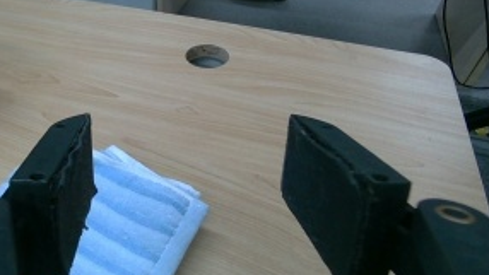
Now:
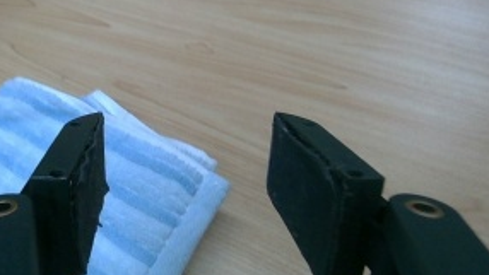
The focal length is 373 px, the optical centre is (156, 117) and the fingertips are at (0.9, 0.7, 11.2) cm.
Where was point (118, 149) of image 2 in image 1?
[130, 186]
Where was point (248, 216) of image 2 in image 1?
[227, 232]
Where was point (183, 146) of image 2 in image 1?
[176, 182]
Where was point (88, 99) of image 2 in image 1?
[105, 152]
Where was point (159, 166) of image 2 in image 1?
[159, 196]
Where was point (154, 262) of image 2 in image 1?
[158, 259]
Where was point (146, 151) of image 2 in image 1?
[149, 186]
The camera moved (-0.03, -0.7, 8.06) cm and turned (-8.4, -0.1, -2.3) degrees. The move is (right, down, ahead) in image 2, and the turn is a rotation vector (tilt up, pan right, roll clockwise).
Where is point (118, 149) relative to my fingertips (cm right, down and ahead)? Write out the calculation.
Match in image 1: (130, 186)
Lens distortion: small
With the camera's turn undone = (130, 186) rotated by (8.4, 0.1, 2.3) degrees = (129, 129)
Shift in y = 129 - 149 = -20 px
Pixels from centre = 129 - 117 = 12 px
Depth = (focal length · move down - pixels from centre · move ahead) / shift = (373 · (-0.7) - 12 · 8.06) / (-20) = (-261.1 - 96.72) / (-20) = -357.82 / (-20) = 17.9 cm
Right of the camera = (x - centre x) · depth / focal length = (118 - 156) · 17.9 / 373 = -1.8 cm
Down from the camera = (y - centre y) · depth / focal length = (149 - 117) · 17.9 / 373 = 1.5 cm
From the fingertips = (right, down, depth) - fingertips = (-1.8, 1.5, 17.9) - (0.9, 0.7, 11.2) = (-2.7, 0.8, 6.7) cm
Between the fingers? no
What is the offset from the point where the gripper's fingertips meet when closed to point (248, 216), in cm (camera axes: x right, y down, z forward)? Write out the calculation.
Match in image 1: (227, 232)
Lens distortion: small
With the camera's turn undone = (227, 232) rotated by (8.4, 0.1, 2.3) degrees = (222, 177)
Shift in y = 177 - 216 = -39 px
Pixels from centre = 177 - 117 = 60 px
Depth = (focal length · move down - pixels from centre · move ahead) / shift = (373 · (-0.7) - 60 · 8.06) / (-39) = (-261.1 - 483.6) / (-39) = -744.7 / (-39) = 19.1 cm
Right of the camera = (x - centre x) · depth / focal length = (248 - 156) · 19.1 / 373 = 4.7 cm
Down from the camera = (y - centre y) · depth / focal length = (216 - 117) · 19.1 / 373 = 5.1 cm
From the fingertips = (right, down, depth) - fingertips = (4.7, 5.1, 19.1) - (0.9, 0.7, 11.2) = (3.8, 4.4, 7.9) cm
Between the fingers? no
